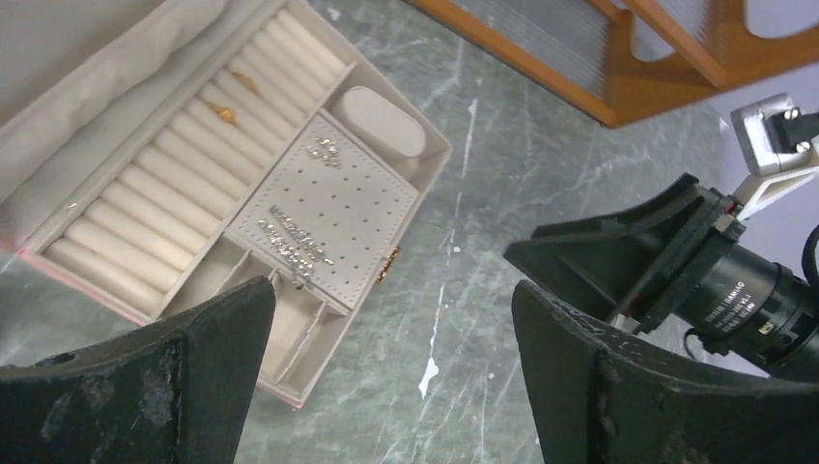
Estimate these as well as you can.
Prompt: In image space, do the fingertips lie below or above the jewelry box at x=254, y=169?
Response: below

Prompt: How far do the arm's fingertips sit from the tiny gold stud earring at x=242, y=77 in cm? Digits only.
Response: 20.3

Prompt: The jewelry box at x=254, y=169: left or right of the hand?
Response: left

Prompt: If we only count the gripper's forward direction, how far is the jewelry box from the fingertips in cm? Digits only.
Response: 12.2

